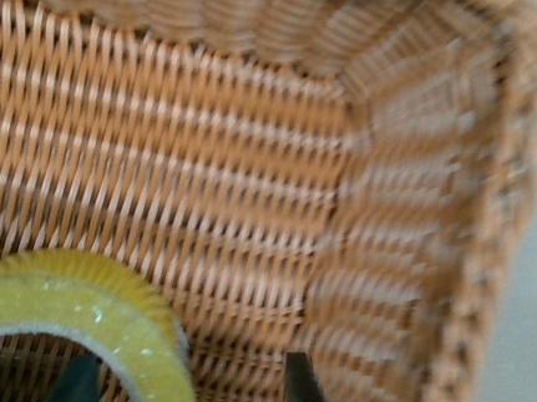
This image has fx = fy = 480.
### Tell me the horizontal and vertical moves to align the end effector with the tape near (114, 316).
left: 2.1 centimeters, up: 2.8 centimeters

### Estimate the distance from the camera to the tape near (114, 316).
14.2 centimeters

